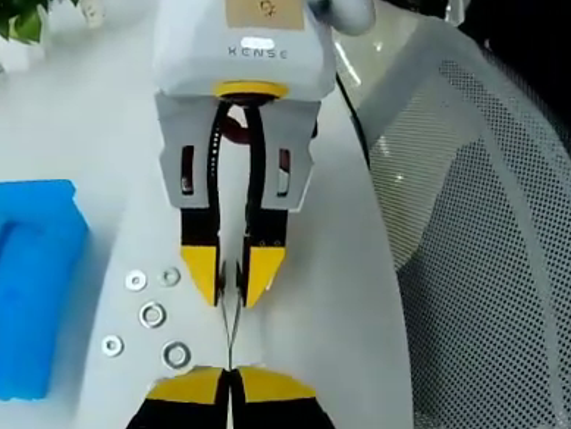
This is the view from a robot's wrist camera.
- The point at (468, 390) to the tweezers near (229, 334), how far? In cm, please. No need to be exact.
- 18 cm
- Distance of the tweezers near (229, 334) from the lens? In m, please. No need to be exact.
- 0.19 m
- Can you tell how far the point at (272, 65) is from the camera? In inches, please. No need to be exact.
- 3 in
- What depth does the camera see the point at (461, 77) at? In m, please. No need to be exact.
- 0.25 m
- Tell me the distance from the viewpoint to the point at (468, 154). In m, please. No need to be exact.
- 0.24 m
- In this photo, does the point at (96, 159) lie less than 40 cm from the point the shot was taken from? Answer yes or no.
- yes
